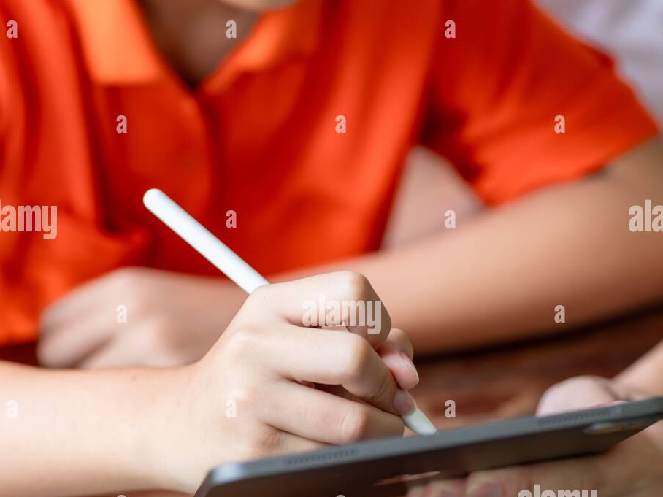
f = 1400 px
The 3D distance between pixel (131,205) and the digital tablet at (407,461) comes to 32 centimetres.
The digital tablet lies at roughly 56 centimetres from the camera.
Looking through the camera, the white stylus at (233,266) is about 63 centimetres away.
